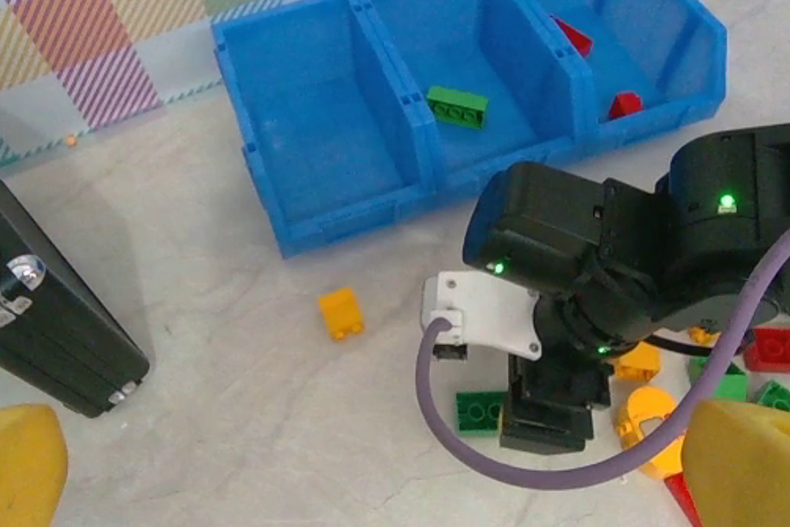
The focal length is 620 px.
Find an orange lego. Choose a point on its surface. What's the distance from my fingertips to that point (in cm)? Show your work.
Where the fingertips would meet: at (372, 435), depth ≈ 9.3 cm
Orange lego: at (339, 305), depth ≈ 54.2 cm
Forward = object depth - fingertip depth = 54.2 - 9.3 = 44.9 cm
Right of the fingertips ≈ -2.5 cm
Down from the fingertips ≈ 5.6 cm
Straight-line distance = √(forward² + right² + down²) = √(44.9² + (-2.5)² + 5.6²) = 45.3 cm
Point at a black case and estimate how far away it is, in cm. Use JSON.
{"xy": [0, 293], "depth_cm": 35.9}
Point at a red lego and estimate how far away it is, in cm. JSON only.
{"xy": [779, 350], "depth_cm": 49.8}
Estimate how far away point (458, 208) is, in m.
0.618
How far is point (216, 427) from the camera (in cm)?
51.6
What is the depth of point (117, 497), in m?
0.491
